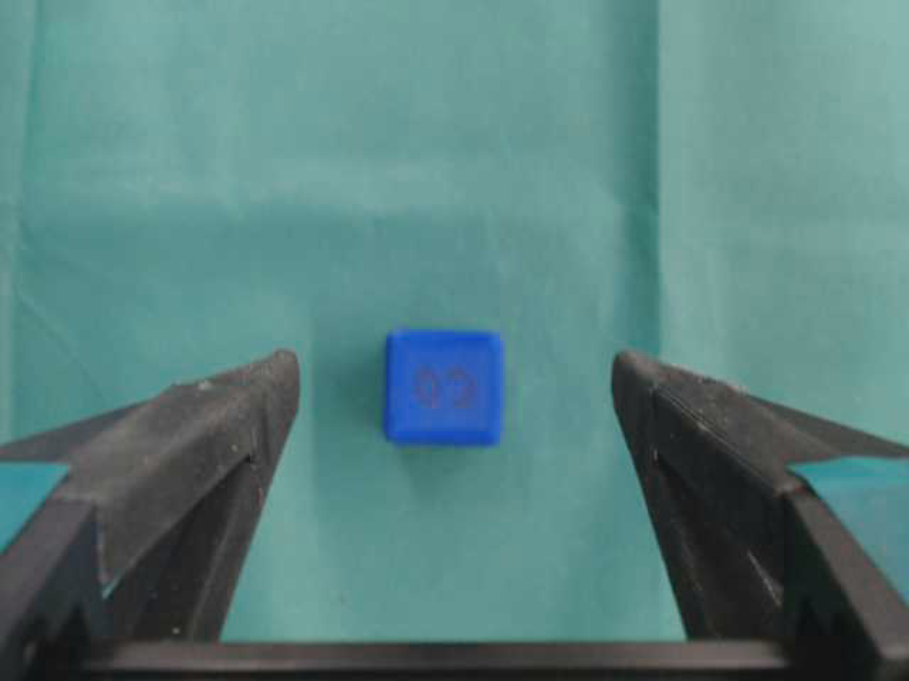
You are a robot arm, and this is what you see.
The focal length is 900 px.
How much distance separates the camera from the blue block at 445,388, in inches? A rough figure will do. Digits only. 12
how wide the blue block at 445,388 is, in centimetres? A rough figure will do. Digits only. 4
